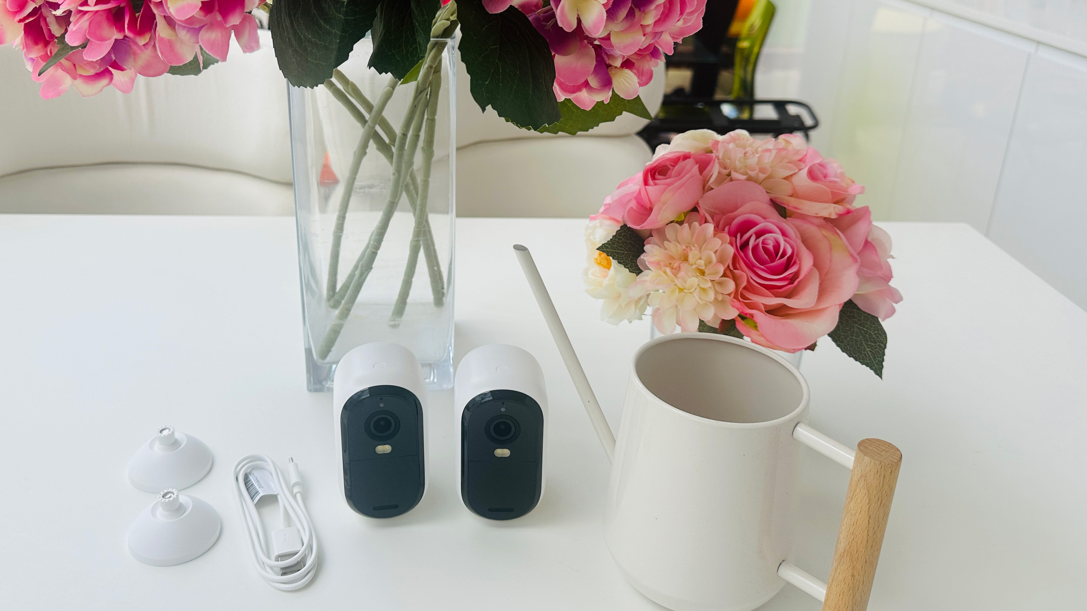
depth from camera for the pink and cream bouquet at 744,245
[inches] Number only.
24.0
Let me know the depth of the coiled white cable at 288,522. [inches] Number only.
24.4
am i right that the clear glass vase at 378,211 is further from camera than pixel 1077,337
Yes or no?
no
